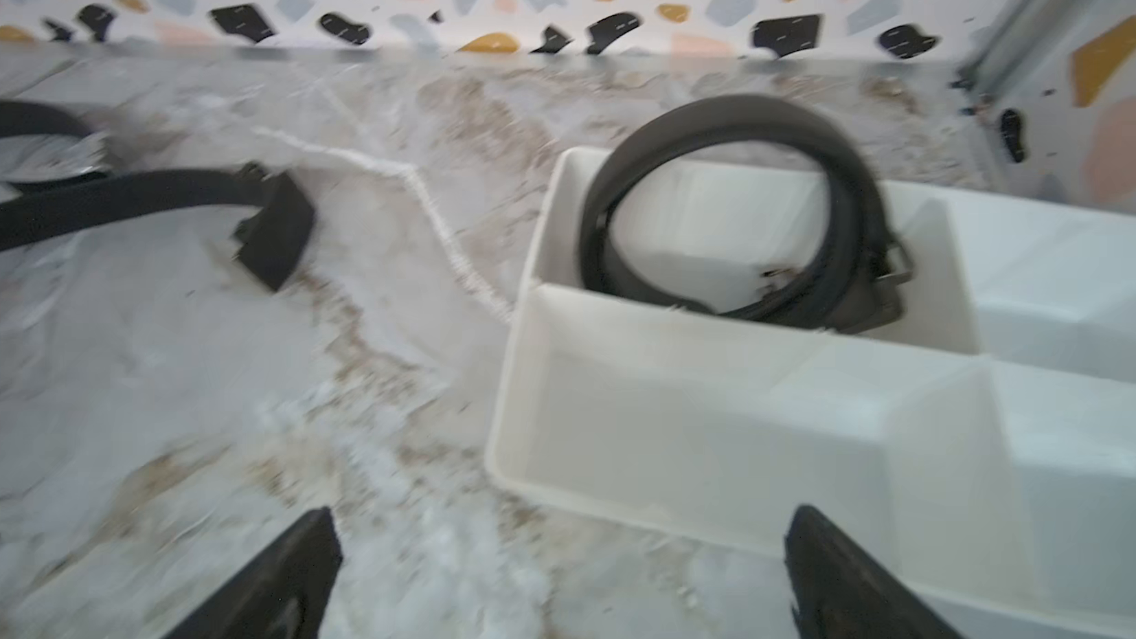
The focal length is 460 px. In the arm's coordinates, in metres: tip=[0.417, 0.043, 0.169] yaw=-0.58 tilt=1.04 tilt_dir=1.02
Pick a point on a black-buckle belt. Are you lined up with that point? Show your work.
Black-buckle belt: at (92, 207)
Going straight down, the gripper lands at: (580, 569)
Offset right in the image ≈ -0.337 m
Offset up in the image ≈ 0.197 m
Image right, in the arm's axes = (cos(yaw), sin(yaw)) = (cos(-0.58), sin(-0.58)) = (0.836, -0.548)
Image up, in the arm's axes = (-sin(yaw), cos(yaw)) = (0.548, 0.836)
Move = offset right × image right + offset up × image up = -0.337 × (0.836, -0.548) + 0.197 × (0.548, 0.836) = (-0.174, 0.349) m
New position = tip + move = (0.417, 0.043) + (-0.174, 0.349) = (0.243, 0.392) m
Length of the move = √((-0.174)² + 0.349²) = 0.390 m
Lined up (within 0.02 m)? 0.390 ≥ 0.02, so no
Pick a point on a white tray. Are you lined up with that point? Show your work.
White tray: at (662, 432)
Going straight down, the gripper lands at: (580, 569)
Offset right in the image ≈ 0.044 m
Offset up in the image ≈ 0.059 m
Image right, in the arm's axes = (cos(yaw), sin(yaw)) = (cos(-0.58), sin(-0.58)) = (0.836, -0.548)
Image up, in the arm's axes = (-sin(yaw), cos(yaw)) = (0.548, 0.836)
Move = offset right × image right + offset up × image up = 0.044 × (0.836, -0.548) + 0.059 × (0.548, 0.836) = (0.069, 0.025) m
New position = tip + move = (0.417, 0.043) + (0.069, 0.025) = (0.486, 0.068) m
Length of the move = √(0.069² + 0.025²) = 0.073 m
Lined up (within 0.02 m)? 0.073 ≥ 0.02, so no
